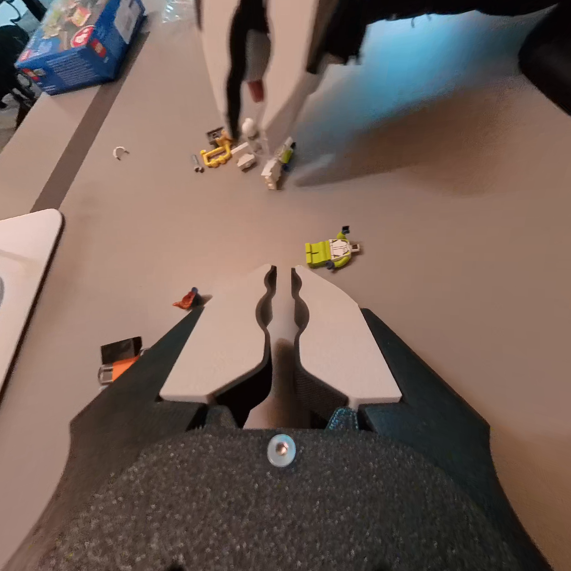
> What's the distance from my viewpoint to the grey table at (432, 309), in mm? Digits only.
140
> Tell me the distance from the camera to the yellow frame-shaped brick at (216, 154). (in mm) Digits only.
233
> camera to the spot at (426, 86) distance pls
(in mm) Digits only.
196
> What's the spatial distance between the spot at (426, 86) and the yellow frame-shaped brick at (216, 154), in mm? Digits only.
189
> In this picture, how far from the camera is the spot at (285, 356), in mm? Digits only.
153
